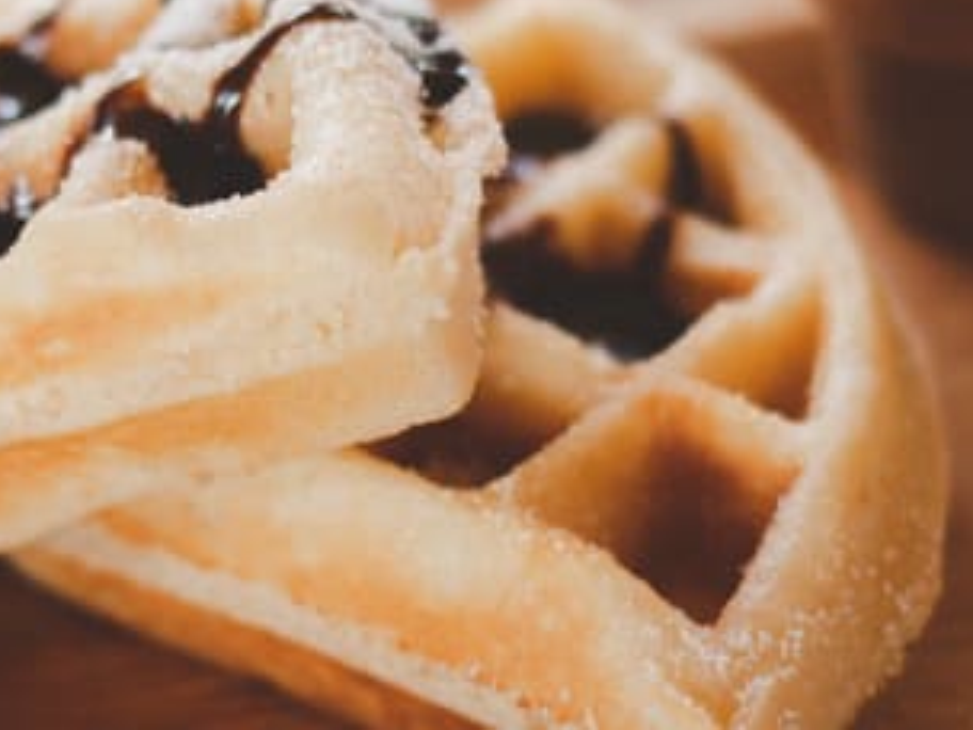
What is the depth value of the waffle located at (43, 276) in centimetres? Roughly is fine. Format: JSON -> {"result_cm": 29}
How far back from the lens is the waffle square hole located at (667, 501) in centimetres? Roughly is fine. Format: JSON -> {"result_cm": 32}
Length of the straight line joining the waffle square hole located at (667, 501) and the waffle located at (43, 276) in centimetres? Roughly is fine. Format: JSON -> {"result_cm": 6}
How far off is point (680, 248) from whoever took this picture in centimetres? Roughly is fine. Format: JSON -> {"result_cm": 34}
